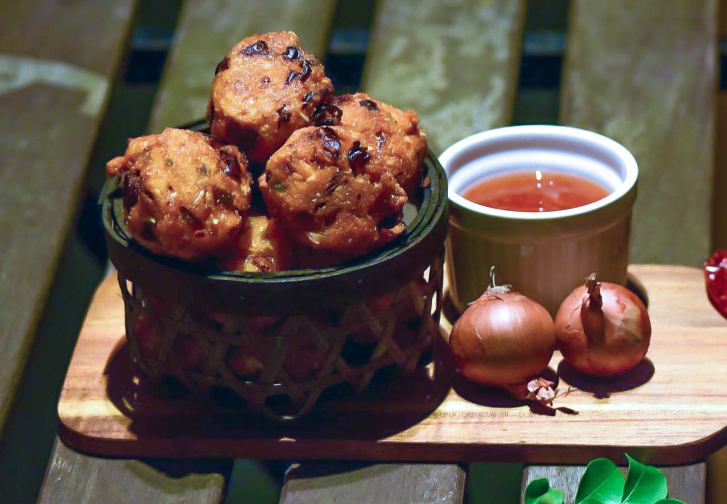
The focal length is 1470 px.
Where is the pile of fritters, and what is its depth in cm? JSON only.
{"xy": [289, 160], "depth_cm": 57.4}
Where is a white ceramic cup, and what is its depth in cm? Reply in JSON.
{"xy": [538, 234], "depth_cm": 63.4}
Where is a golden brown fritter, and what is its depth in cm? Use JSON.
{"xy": [334, 191], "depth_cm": 57.6}
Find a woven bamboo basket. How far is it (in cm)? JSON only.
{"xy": [283, 315], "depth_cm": 57.8}
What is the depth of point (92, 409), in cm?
63.8
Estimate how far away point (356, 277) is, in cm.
57.3
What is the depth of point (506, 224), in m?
0.635
